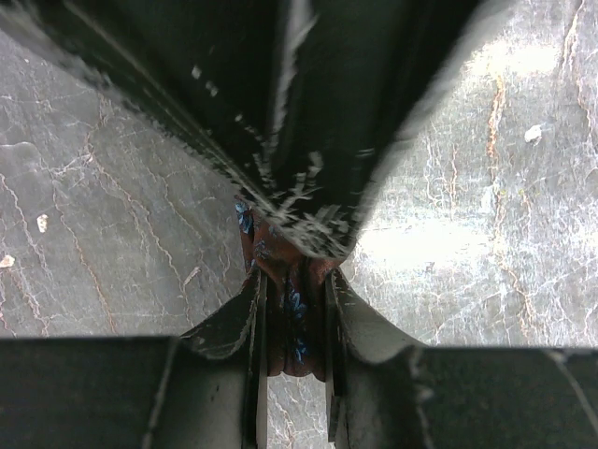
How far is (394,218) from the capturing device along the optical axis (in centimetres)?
15.1

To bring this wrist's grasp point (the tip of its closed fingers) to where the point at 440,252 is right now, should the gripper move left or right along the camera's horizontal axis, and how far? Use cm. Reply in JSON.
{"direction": "right", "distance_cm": 5.9}

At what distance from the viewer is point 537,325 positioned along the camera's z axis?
6.39 inches

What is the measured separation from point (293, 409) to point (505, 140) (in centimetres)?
14.9

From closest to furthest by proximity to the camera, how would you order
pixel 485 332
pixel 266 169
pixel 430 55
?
pixel 430 55
pixel 266 169
pixel 485 332

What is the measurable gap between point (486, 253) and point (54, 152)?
7.19 inches

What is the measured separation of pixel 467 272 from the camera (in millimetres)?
157

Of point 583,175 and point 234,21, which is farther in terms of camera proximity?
point 583,175

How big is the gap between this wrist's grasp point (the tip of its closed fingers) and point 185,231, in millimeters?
51

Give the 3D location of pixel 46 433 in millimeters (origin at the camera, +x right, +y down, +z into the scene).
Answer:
(-21, 17, 29)

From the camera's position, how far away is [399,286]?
0.159 meters

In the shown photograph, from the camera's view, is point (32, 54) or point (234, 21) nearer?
point (234, 21)

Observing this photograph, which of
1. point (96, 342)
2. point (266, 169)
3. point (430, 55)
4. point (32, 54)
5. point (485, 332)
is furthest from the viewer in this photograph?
point (485, 332)

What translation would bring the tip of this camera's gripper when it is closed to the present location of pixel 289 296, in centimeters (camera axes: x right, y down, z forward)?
(-0.3, 0.2, -4.3)

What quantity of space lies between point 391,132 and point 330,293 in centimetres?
5.6

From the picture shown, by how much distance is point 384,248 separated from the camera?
15.4cm

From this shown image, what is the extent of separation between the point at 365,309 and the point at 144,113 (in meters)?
0.070

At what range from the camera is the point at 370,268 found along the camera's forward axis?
15.7 cm

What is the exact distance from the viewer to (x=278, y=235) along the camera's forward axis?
0.438 ft

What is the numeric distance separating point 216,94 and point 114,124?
10.1 cm

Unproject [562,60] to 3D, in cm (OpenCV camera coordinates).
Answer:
(9.6, -6.2, 13.5)

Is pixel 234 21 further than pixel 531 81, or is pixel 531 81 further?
pixel 531 81

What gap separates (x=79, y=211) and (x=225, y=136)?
0.115 meters

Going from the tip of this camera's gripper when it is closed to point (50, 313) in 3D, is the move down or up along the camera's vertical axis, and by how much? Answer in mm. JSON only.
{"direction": "down", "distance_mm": 21}

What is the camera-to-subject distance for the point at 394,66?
0.058 metres

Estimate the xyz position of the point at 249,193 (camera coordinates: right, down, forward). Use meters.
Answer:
(-0.012, -0.007, 0.082)

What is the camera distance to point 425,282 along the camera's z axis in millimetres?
158
